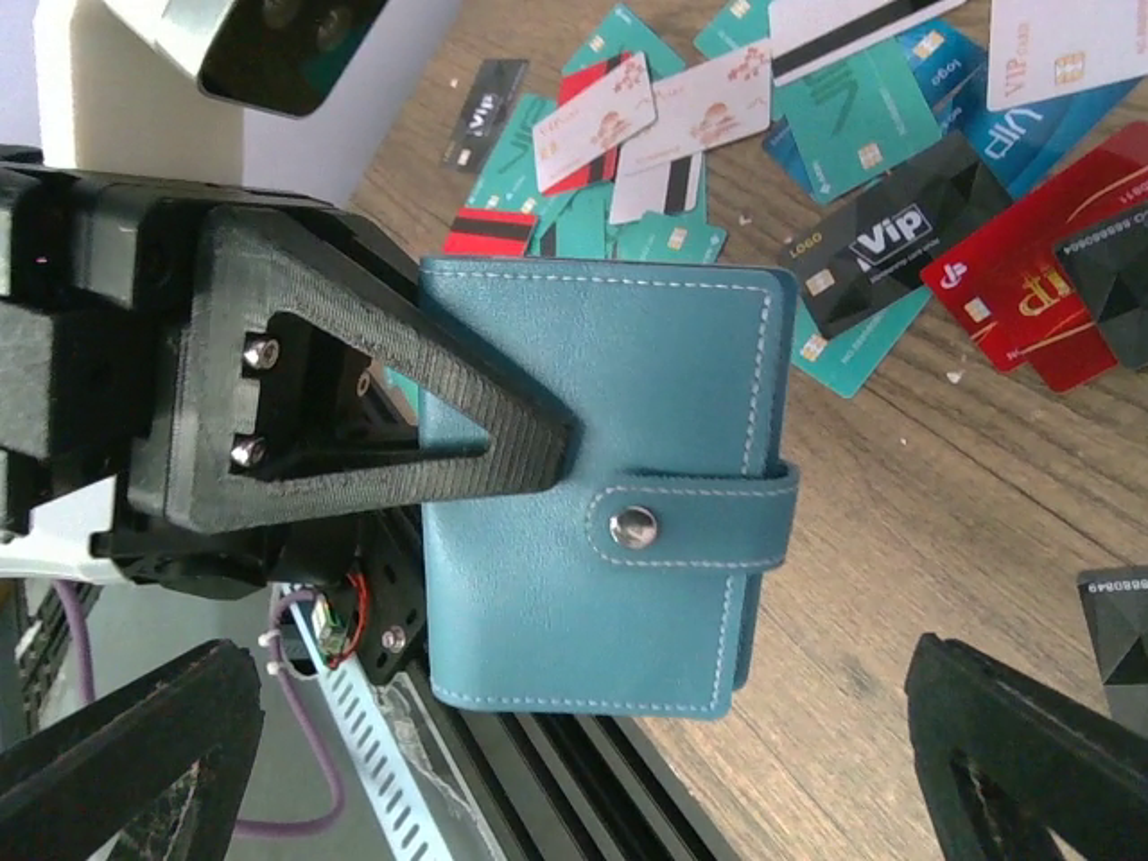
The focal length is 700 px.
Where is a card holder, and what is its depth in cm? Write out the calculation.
Pixel: (600, 592)
Opposite edges: (608, 262), (608, 713)
Span in pixels = 713 - 262 = 451 px
Actual span ~ 10.3 cm
Distance = focal length * actual span / span in pixels = 700 * 10.3 / 451 = 16.0 cm
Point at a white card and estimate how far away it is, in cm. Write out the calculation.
Pixel: (612, 108)
Opposite edges: (537, 163), (650, 83)
Span in pixels = sqrt((650 - 537)**2 + (163 - 83)**2) = 138 px
Actual span ~ 8.4 cm
Distance = focal length * actual span / span in pixels = 700 * 8.4 / 138 = 42.6 cm
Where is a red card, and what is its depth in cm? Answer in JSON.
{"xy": [479, 232], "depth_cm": 46.4}
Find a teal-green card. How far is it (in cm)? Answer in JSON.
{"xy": [858, 115], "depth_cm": 31.4}
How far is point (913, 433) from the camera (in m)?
0.272
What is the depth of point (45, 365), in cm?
11.4
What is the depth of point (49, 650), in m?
0.791
